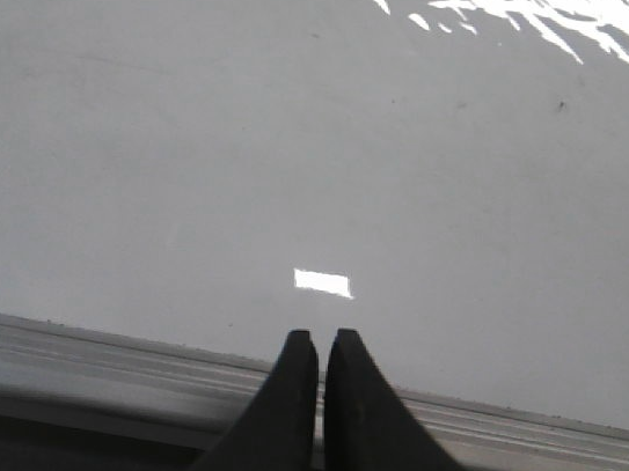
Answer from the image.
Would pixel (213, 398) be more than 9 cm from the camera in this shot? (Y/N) Y.
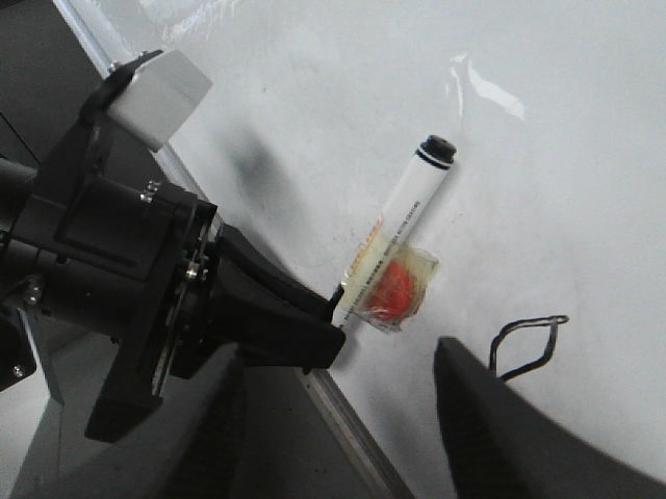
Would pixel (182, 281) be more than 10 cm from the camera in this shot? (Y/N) Y.
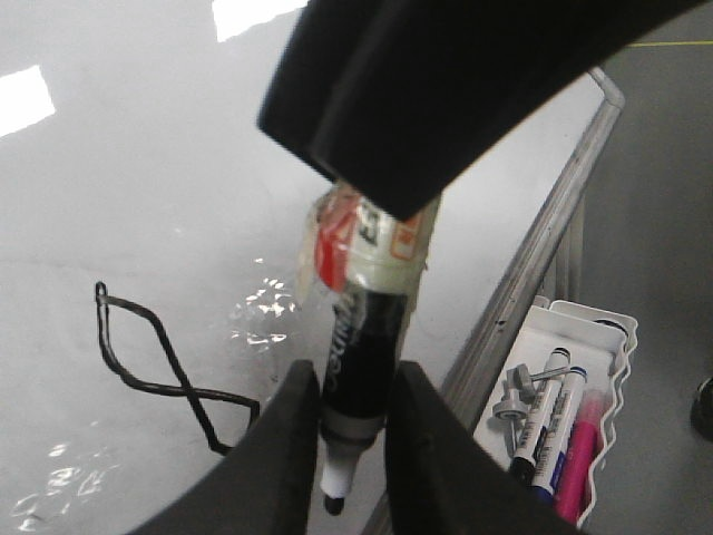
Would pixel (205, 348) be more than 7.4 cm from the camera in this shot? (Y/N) Y.
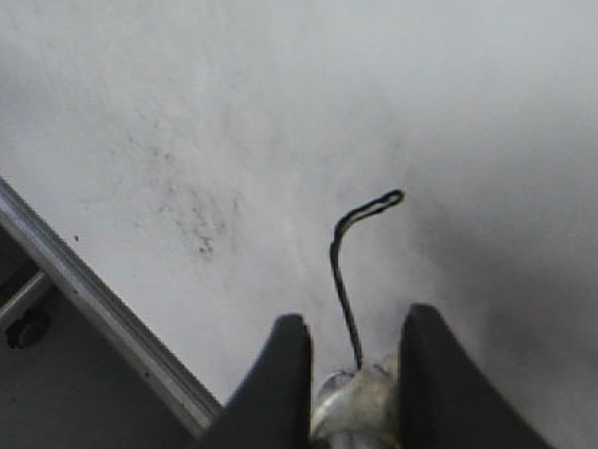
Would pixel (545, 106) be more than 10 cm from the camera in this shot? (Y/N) Y.
